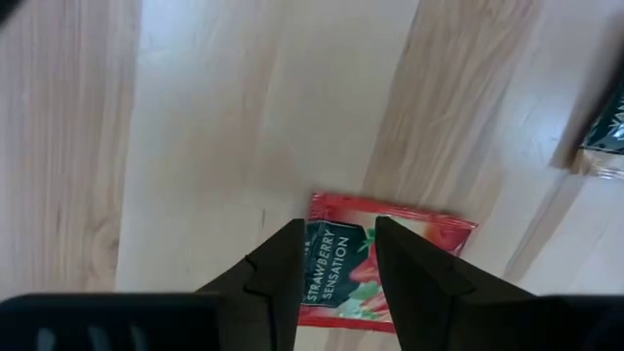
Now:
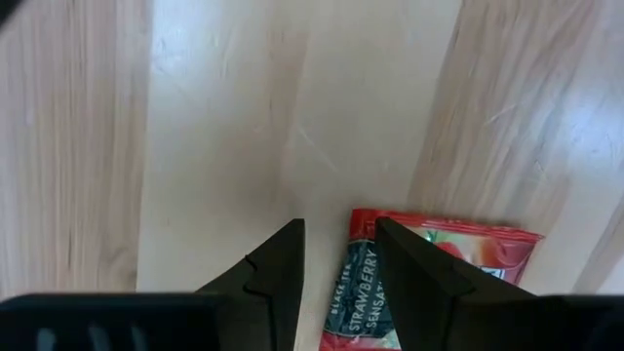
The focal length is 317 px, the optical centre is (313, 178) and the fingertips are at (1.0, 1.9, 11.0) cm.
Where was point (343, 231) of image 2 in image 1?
[303, 212]
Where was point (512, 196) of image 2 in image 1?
[453, 189]
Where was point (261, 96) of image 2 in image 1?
[236, 89]
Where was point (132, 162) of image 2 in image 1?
[118, 144]
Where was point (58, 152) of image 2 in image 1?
[50, 132]
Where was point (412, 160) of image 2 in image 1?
[367, 153]
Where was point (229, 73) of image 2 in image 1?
[209, 67]
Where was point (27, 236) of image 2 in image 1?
[19, 206]
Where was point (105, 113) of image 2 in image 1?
[95, 101]
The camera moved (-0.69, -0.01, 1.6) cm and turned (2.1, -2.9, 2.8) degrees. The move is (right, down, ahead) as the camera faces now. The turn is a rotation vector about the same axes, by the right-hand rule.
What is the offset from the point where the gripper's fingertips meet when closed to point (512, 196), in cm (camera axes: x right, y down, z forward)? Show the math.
Match in image 1: (453, 189)
Lens distortion: small
Without the rotation = (453, 189) rotated by (-2.1, 2.9, -2.8) degrees = (474, 194)
Shift in x = 474 - 512 = -38 px
Pixels from centre = 474 - 313 = 161 px
Depth = (focal length × move right - pixels from centre × move ahead) / shift = (317 × (-0.69) - 161 × 1.6) / (-38) = (-218.73 - 257.6) / (-38) = -476.33 / (-38) = 12.5 cm
Right of the camera = (x - centre x) × depth / focal length = (512 - 313) × 12.5 / 317 = 7.8 cm
Down from the camera = (y - centre y) × depth / focal length = (196 - 178) × 12.5 / 317 = 0.7 cm
From the fingertips = (right, down, depth) - fingertips = (7.8, 0.7, 12.5) - (1.0, 1.9, 11.0) = (6.8, -1.2, 1.5) cm
Between the fingers? no
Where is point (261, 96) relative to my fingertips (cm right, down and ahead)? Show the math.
Match in image 1: (236, 89)
Lens distortion: small, but the parallax is too slight for a reliable depth
Estimated depth ≈ 9.7 cm
Right of the camera = (x - centre x) × depth / focal length = (261 - 313) × 9.7 / 317 = -1.6 cm
Down from the camera = (y - centre y) × depth / focal length = (96 - 178) × 9.7 / 317 = -2.5 cm
From the fingertips = (right, down, depth) - fingertips = (-1.6, -2.5, 9.7) - (1.0, 1.9, 11.0) = (-2.6, -4.4, -1.3) cm
Between the fingers? no
